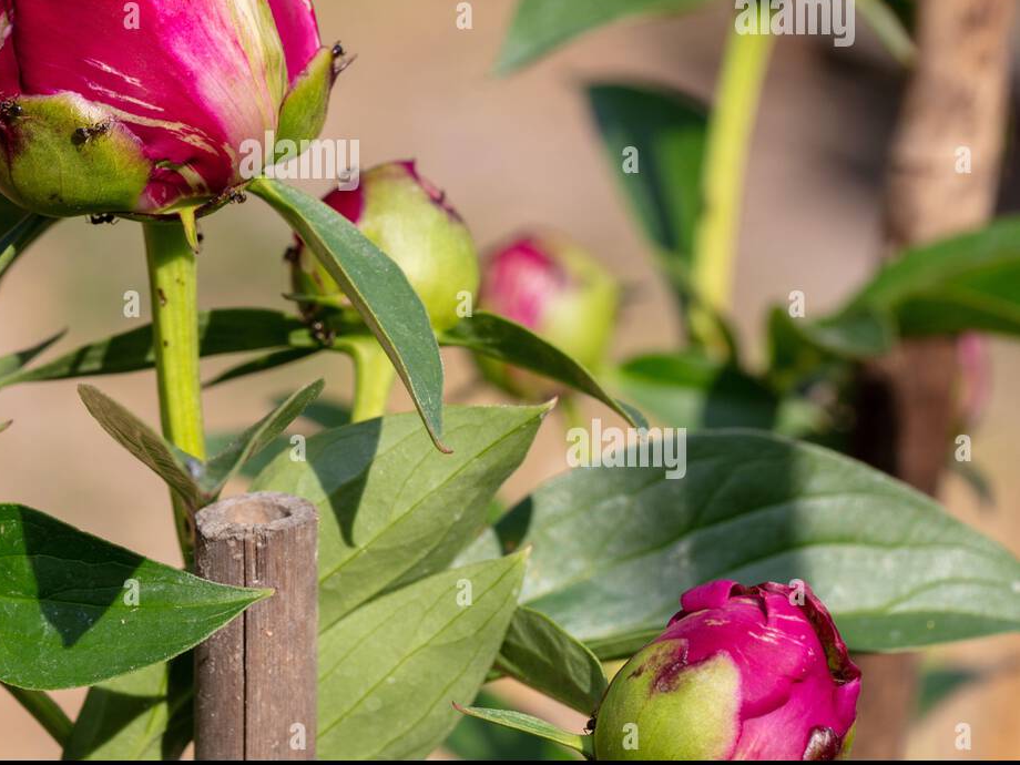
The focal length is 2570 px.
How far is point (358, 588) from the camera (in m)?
0.379
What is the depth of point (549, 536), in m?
0.411
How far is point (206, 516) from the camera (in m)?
0.353
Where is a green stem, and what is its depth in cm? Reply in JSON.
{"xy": [175, 347], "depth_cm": 35.6}
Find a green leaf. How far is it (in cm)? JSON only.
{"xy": [55, 600], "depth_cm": 34.4}
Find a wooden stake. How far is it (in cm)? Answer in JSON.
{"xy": [264, 634], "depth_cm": 35.3}
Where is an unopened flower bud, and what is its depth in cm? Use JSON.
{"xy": [733, 682], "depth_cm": 33.7}
